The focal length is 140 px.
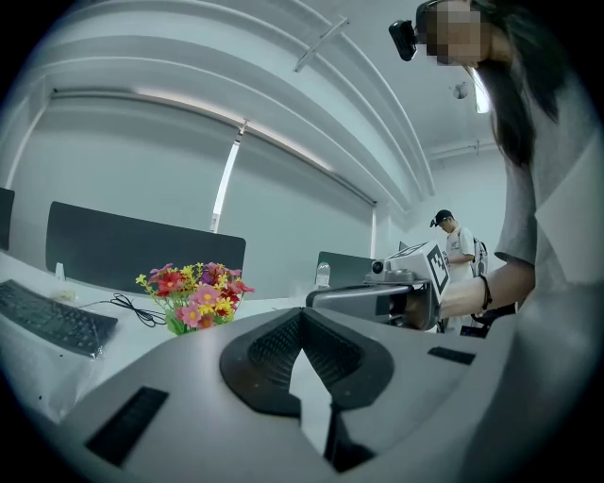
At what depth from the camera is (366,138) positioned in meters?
1.071

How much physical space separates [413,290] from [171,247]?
578 mm

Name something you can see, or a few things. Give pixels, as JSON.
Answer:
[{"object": "cap", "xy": [444, 215]}]

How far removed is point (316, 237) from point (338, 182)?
609 millimetres

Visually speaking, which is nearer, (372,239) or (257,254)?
(257,254)

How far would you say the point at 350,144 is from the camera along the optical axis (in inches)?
41.61

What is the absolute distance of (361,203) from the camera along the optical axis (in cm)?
157.0

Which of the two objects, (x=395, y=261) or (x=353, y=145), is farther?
(x=353, y=145)

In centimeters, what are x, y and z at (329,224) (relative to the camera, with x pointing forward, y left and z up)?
(123.7, -25.0, 14.3)

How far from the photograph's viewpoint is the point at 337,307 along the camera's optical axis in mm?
107

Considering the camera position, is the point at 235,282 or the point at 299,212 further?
the point at 299,212

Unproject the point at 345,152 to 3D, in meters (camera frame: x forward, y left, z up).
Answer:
(1.068, -0.376, 0.747)

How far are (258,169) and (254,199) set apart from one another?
0.207m

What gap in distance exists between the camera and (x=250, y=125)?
77.0 centimetres

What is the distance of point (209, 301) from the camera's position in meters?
0.137

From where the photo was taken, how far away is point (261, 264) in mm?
867

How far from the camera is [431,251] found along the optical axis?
0.132m

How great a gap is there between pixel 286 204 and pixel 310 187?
27.5 centimetres
